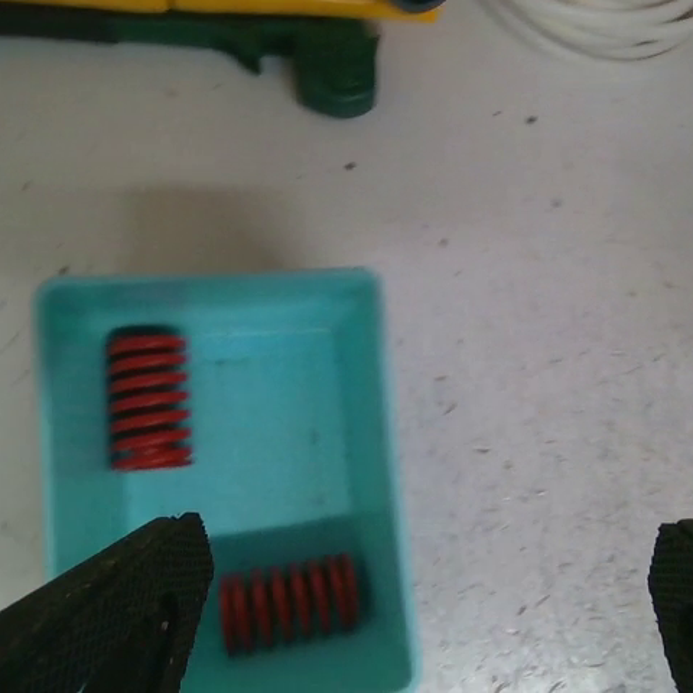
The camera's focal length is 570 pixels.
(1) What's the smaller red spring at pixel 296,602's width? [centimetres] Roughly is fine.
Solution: 3
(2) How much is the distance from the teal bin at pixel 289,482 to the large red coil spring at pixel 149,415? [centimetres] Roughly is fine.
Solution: 7
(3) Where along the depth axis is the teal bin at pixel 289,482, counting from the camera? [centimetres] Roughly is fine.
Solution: 24
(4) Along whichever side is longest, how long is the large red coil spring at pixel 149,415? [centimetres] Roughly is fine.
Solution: 5
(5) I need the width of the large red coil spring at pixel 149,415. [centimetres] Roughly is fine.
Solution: 3
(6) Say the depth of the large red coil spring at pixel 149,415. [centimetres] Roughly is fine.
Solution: 21
